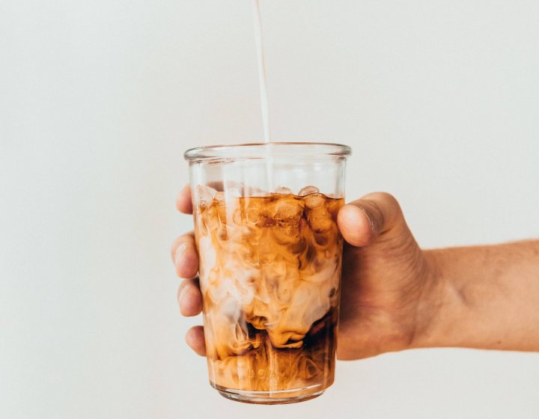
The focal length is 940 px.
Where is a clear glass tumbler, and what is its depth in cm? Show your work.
Location: (270, 266)
Opposite edges: (268, 143), (272, 403)
Span in pixels = √((272 − 268)² + (403 − 143)²) = 260 px
True span ≈ 14.0 cm
Distance = focal length × true span / span in pixels = 940 × 14.0 / 260 = 50.6 cm
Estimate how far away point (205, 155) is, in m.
0.508
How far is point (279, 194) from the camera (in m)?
0.498
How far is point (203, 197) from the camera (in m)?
0.517
